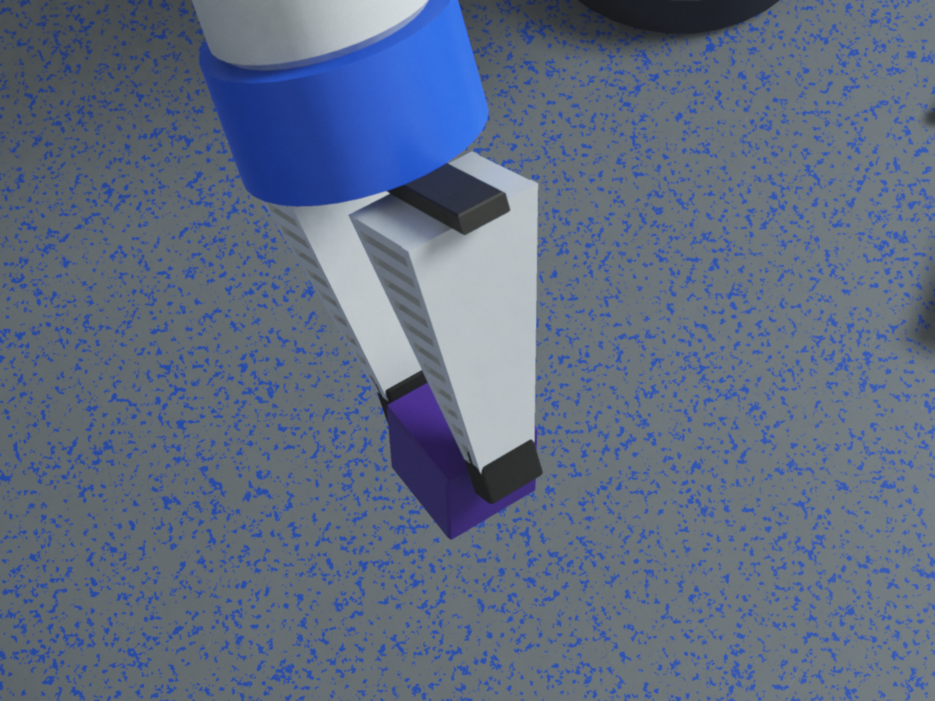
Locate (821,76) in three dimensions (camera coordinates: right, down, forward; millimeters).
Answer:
(161, -125, 828)

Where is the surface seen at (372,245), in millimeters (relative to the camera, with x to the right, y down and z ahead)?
(-25, -27, 472)

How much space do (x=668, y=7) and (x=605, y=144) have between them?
67mm

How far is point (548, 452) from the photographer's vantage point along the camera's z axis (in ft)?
2.50

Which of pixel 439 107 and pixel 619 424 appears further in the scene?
pixel 619 424

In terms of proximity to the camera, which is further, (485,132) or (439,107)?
(485,132)

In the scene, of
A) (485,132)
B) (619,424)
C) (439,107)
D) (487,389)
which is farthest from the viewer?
(485,132)

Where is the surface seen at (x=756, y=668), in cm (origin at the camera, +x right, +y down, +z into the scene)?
(11.5, 12.7, 72.6)

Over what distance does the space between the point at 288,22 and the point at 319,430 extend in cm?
34.3

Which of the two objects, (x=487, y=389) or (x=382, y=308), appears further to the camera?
(x=382, y=308)

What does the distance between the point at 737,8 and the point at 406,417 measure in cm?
36.3

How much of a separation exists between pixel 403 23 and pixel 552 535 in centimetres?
33.6

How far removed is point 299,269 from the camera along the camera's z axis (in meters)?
0.80

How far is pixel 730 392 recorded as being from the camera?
30.34 inches

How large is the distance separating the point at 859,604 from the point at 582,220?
0.20 meters

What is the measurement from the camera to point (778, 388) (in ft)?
2.53

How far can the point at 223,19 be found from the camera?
45.1 centimetres

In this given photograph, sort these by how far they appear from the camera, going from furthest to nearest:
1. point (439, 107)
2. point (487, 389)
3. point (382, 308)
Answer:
point (382, 308)
point (487, 389)
point (439, 107)

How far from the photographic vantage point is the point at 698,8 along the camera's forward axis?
2.669 ft

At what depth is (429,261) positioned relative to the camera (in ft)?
1.49

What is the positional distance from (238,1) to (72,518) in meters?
0.36

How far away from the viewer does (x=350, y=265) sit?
533 mm

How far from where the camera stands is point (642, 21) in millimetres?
828
